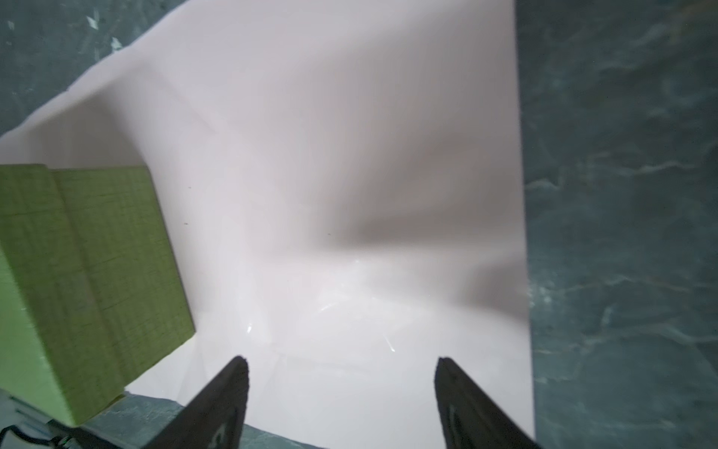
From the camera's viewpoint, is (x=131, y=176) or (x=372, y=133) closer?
(x=372, y=133)

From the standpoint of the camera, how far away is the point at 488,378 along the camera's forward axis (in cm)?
11.9

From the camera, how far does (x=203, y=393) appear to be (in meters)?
0.074

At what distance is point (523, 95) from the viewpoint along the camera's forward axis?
0.295 ft

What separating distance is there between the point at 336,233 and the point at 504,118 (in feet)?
0.280

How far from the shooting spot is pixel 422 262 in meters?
0.119

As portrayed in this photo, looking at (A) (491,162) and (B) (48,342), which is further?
(B) (48,342)

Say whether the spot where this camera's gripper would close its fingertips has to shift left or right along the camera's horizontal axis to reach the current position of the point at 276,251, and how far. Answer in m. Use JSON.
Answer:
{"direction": "left", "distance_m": 0.040}

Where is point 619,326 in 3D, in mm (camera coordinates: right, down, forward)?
(105, 36, 95)

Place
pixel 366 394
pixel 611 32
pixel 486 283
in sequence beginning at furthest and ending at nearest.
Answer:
pixel 366 394 > pixel 486 283 > pixel 611 32

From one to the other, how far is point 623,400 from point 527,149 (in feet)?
0.334

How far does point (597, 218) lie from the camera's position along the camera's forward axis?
0.090 meters

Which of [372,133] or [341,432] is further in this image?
[341,432]

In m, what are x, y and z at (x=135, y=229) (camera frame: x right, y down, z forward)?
(-0.137, 0.003, 0.164)

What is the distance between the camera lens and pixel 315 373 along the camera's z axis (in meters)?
0.162

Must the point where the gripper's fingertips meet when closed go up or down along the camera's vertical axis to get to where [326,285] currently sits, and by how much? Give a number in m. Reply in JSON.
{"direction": "up", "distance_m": 0.018}

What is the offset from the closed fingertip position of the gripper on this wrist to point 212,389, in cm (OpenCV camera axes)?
(-3.8, -0.4, -1.9)

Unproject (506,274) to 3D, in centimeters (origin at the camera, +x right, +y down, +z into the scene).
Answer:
(6.8, 2.0, 10.6)

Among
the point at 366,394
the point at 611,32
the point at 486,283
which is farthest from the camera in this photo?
the point at 366,394

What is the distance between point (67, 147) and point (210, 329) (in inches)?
7.43

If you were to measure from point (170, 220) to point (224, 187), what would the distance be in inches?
2.40

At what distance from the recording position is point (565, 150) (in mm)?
89

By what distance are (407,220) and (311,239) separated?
2.10 inches

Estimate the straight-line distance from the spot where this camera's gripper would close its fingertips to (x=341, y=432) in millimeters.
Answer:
105

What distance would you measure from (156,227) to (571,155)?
23.1 centimetres

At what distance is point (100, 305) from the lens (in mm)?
147

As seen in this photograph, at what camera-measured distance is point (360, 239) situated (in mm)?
128
